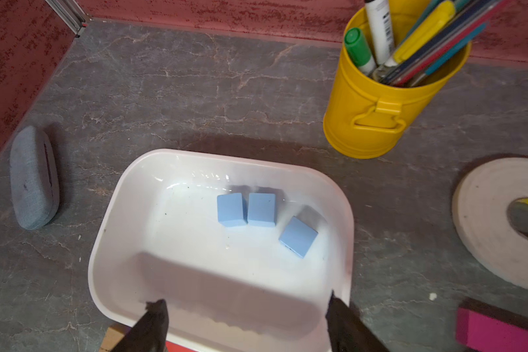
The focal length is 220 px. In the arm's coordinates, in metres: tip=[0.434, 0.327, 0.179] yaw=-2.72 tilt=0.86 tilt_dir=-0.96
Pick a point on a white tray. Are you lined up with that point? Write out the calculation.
White tray: pixel (172, 268)
Going straight down, the gripper lands at: (275, 295)
Offset right in the picture: about -0.122 m
Offset up in the picture: about 0.025 m
Picture right, in the arm's axes = (cos(yaw), sin(yaw)) = (cos(-2.72), sin(-2.72)) = (-0.912, -0.409)
Picture up, in the arm's axes = (-sin(yaw), cos(yaw)) = (0.409, -0.912)
Move = offset right * picture right + offset up * picture up = -0.122 * (-0.912, -0.409) + 0.025 * (0.409, -0.912) = (0.121, 0.027) m
Target = tip + move = (0.434, 0.327) + (0.121, 0.027) = (0.555, 0.354) m
Distance to move = sqrt(0.121^2 + 0.027^2) = 0.124 m
Lined up (within 0.02 m)? 0.124 >= 0.02, so no
